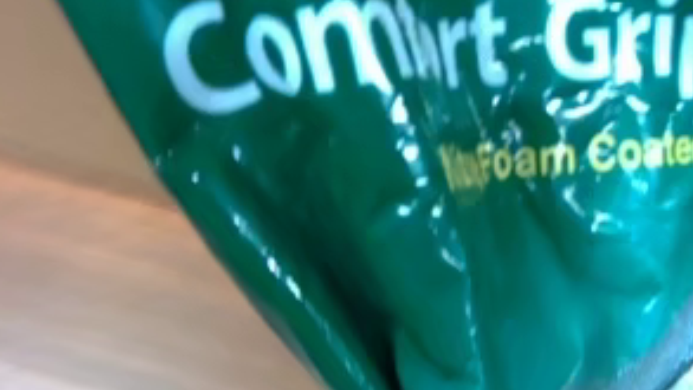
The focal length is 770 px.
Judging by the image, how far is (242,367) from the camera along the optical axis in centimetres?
33.6

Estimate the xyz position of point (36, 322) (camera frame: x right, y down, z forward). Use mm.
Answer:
(-133, 56, 360)

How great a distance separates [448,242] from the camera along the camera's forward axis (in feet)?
0.25

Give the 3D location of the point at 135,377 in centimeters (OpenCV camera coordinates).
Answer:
(-8.6, 7.7, 33.9)

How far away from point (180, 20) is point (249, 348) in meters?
0.28

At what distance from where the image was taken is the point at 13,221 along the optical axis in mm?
398

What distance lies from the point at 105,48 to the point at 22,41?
30.5 centimetres

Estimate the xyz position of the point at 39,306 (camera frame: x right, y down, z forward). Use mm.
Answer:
(-134, 50, 366)

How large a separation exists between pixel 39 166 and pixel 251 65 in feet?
1.22

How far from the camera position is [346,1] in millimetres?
74

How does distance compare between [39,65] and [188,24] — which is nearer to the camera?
[188,24]

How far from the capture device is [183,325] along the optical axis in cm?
35.2

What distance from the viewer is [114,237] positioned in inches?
15.20

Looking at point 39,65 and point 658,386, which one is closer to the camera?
point 658,386

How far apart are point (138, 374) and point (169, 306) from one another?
34 mm

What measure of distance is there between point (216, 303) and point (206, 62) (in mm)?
289

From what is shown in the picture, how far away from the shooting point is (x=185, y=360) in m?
0.34

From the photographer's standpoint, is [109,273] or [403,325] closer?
[403,325]

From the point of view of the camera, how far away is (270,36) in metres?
0.07

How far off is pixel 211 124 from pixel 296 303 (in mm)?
19

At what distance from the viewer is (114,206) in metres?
0.40
